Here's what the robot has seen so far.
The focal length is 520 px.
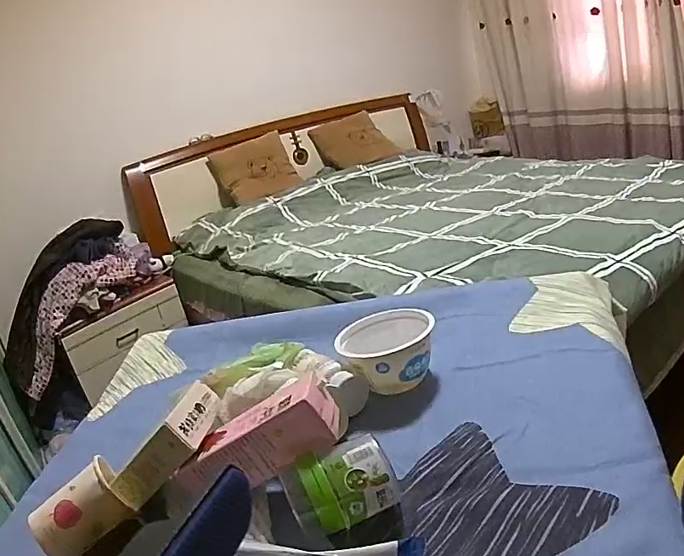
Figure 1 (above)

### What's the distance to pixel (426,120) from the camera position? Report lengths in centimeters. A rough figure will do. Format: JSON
{"value_cm": 352}

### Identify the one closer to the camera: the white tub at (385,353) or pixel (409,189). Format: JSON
{"value": "white tub at (385,353)"}

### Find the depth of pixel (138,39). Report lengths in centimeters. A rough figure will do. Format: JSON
{"value_cm": 243}

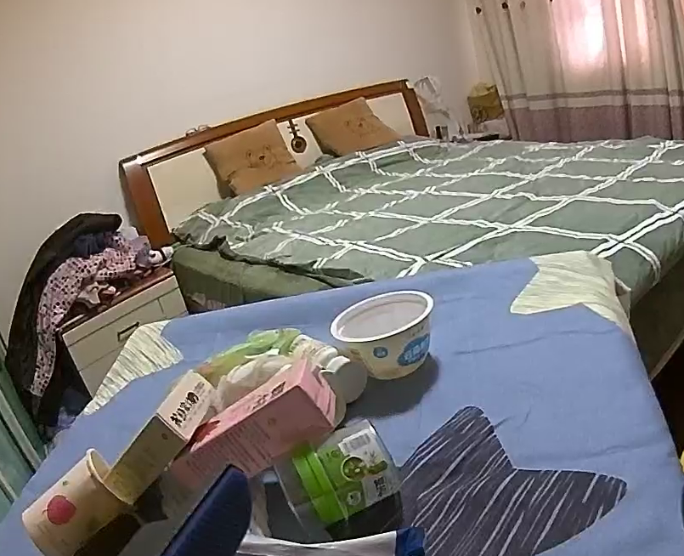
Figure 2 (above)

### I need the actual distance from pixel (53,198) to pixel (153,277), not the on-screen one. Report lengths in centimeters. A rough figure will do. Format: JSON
{"value_cm": 71}

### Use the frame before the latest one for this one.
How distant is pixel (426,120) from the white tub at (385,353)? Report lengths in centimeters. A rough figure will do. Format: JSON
{"value_cm": 333}

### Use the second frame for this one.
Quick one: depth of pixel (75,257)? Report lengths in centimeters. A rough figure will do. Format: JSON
{"value_cm": 211}

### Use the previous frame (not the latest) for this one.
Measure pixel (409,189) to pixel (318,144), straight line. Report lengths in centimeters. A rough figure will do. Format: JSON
{"value_cm": 75}

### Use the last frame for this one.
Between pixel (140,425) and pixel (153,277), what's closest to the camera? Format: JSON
{"value": "pixel (140,425)"}

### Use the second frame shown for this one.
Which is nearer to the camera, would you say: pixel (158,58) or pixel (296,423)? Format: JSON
{"value": "pixel (296,423)"}

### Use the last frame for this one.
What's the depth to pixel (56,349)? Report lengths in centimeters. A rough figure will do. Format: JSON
{"value_cm": 203}

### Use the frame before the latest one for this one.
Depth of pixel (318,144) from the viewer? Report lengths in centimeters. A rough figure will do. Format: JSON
{"value_cm": 298}

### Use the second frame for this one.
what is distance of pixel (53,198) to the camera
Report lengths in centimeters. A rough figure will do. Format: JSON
{"value_cm": 230}

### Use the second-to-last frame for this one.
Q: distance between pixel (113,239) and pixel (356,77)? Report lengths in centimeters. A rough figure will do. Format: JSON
{"value_cm": 183}

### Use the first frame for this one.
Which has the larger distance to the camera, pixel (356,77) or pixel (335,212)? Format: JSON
{"value": "pixel (356,77)"}

